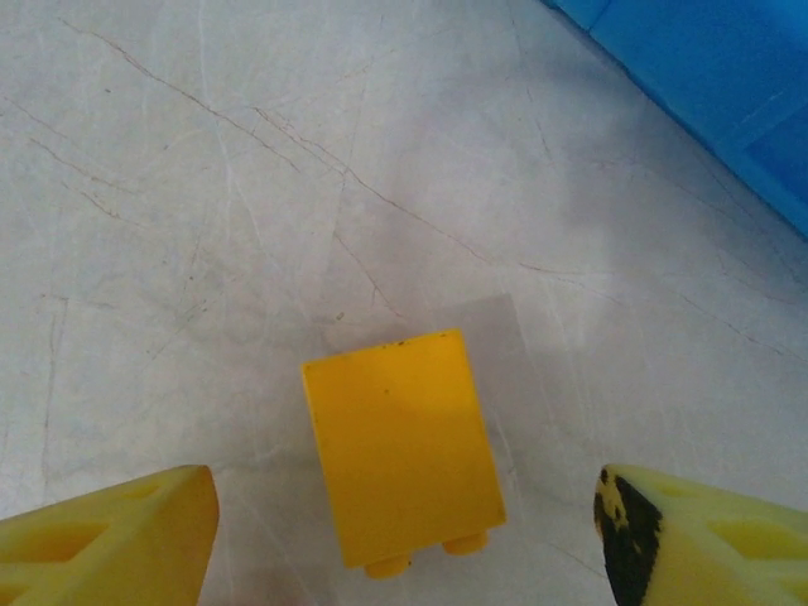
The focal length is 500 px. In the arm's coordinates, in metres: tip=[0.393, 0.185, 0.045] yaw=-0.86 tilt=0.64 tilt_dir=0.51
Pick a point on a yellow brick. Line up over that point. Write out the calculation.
Yellow brick: pixel (402, 448)
Where the gripper would land: (406, 491)
Gap right in the image: about -0.001 m
Gap up in the image: about 0.008 m
Image right, in the arm's axes = (cos(yaw), sin(yaw)) = (cos(-0.86), sin(-0.86)) = (0.652, -0.758)
Image up, in the arm's axes = (-sin(yaw), cos(yaw)) = (0.758, 0.652)
Move = gap right * image right + gap up * image up = -0.001 * (0.652, -0.758) + 0.008 * (0.758, 0.652) = (0.005, 0.006) m
New position = tip + move = (0.393, 0.185) + (0.005, 0.006) = (0.398, 0.191) m
Length of the move = sqrt(0.005^2 + 0.006^2) = 0.008 m
Lined up already (within 0.02 m)? 0.008 < 0.02, so yes
